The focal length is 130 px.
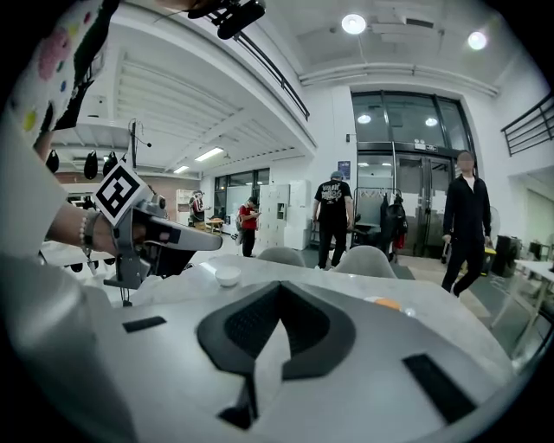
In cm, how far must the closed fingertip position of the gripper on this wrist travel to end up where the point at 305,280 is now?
47.7

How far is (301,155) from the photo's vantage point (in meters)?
3.231

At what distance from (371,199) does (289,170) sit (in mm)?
2193

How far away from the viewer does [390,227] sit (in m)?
1.405

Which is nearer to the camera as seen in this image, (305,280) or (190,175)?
(305,280)

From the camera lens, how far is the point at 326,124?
283.3 centimetres

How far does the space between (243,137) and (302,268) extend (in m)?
3.134

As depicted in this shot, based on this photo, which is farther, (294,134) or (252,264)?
(294,134)

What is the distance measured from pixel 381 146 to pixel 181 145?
199.48 inches

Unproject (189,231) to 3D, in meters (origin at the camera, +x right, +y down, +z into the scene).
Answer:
(-0.120, 0.017, 0.147)

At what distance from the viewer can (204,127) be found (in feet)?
6.880

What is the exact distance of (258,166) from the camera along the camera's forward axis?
3925mm

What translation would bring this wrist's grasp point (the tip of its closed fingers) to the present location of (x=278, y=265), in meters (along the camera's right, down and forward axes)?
(-0.012, 0.196, 0.558)

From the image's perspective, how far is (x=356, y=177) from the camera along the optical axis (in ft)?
8.742

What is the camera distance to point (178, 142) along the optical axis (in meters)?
2.438

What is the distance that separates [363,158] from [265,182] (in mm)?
2888

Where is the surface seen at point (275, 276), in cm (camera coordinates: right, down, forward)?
(-2.7, 25.9, 54.8)

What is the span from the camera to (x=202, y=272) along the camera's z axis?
1.688 feet

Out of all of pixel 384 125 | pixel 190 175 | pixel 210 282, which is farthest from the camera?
pixel 190 175

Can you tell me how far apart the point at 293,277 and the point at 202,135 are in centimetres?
332.7

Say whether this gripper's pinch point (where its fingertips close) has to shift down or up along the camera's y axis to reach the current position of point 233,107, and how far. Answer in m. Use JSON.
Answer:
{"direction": "up", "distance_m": 1.867}

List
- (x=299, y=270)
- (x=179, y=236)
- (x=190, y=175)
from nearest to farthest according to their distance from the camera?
(x=179, y=236) → (x=299, y=270) → (x=190, y=175)

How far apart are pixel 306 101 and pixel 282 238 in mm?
3993

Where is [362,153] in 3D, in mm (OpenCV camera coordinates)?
(1998, -1617, 2716)

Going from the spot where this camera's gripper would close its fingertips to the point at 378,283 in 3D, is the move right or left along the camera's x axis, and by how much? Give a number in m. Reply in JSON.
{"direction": "right", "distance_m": 0.437}

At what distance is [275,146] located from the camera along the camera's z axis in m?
3.240

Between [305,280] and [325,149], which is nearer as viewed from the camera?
[305,280]
